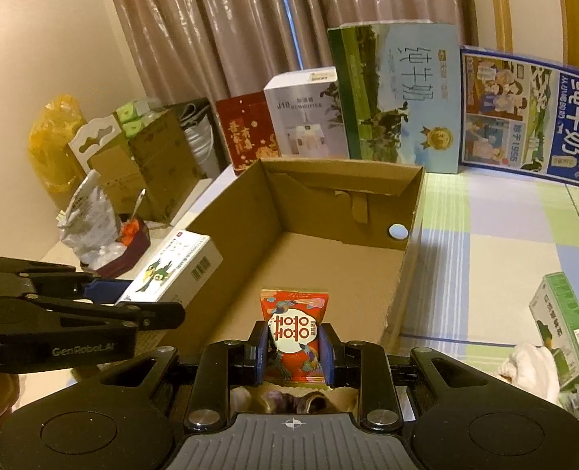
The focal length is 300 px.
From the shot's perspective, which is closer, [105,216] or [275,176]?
[275,176]

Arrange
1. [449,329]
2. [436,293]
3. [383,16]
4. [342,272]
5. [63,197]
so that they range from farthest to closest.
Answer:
[63,197] → [383,16] → [342,272] → [436,293] → [449,329]

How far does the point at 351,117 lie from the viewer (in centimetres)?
48.8

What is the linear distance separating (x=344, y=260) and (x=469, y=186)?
27.5cm

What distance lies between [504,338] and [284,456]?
0.321 m

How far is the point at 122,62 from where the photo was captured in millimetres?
1476

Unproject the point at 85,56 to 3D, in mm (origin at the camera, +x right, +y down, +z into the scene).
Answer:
(-1169, -1060, 1241)

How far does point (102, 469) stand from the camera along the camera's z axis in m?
0.033

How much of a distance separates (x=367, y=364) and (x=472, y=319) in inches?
10.97

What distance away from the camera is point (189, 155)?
1384 millimetres

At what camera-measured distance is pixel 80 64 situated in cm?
122.6

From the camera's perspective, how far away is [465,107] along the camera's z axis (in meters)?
0.433

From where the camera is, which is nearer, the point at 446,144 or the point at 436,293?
the point at 436,293

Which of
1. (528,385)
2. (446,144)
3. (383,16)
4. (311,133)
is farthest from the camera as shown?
(383,16)

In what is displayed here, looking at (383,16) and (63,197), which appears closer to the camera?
(383,16)

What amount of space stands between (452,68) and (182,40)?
4.958ft

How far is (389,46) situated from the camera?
380 millimetres

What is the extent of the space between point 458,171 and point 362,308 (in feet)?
1.139

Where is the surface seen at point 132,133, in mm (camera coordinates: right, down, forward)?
(-741, -491, 1251)

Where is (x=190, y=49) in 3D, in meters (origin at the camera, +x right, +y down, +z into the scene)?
(-0.519, -0.990, 1.337)

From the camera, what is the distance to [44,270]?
163 millimetres

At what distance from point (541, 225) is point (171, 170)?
1.294 m

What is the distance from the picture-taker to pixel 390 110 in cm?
45.5
